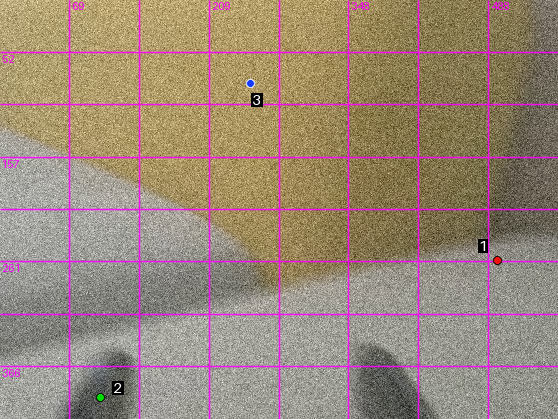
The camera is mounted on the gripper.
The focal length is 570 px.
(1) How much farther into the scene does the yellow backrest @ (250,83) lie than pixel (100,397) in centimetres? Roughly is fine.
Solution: 57
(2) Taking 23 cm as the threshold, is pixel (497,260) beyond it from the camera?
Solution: Yes
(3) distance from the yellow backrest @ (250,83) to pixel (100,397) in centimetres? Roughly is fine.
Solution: 60
